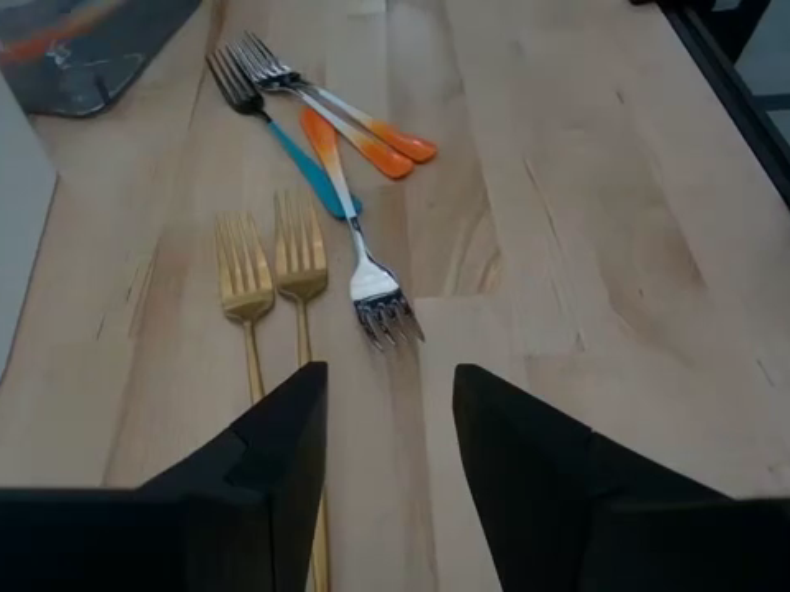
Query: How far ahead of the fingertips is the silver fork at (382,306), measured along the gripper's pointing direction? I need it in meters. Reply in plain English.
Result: Only counting the approach direction, the silver fork at (382,306) is forward of the fingertip plane by 0.146 m.
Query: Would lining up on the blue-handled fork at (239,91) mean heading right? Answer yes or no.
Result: no
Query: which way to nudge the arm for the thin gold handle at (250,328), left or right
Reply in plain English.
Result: Compared with the jaws, the thin gold handle at (250,328) is off to the left.
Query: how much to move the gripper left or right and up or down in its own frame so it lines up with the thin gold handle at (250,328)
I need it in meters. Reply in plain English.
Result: The in-plane displacement from the gripper axis to the thin gold handle at (250,328) amounts to 0.060 m to the left and 0.046 m down.
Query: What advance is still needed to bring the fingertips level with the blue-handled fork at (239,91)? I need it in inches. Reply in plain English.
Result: Measured along the approach axis, the fingertips are short of the blue-handled fork at (239,91) by 11.7 in.
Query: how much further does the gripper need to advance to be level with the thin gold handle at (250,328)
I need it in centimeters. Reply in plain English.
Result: The thin gold handle at (250,328) lies ahead of the gripper tips, along the gripper axis, by 14.4 cm.
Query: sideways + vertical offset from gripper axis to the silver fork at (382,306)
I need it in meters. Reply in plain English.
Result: Aligning the claw with the silver fork at (382,306) in gripper coordinates takes 0.004 m to the right and 0.036 m down.
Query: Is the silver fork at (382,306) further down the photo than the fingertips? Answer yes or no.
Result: No.
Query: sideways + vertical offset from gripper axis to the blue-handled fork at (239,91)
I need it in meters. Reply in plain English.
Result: To line the gripper up with the blue-handled fork at (239,91) in its own frame, it should move 0.089 m to the left and 0.066 m up.
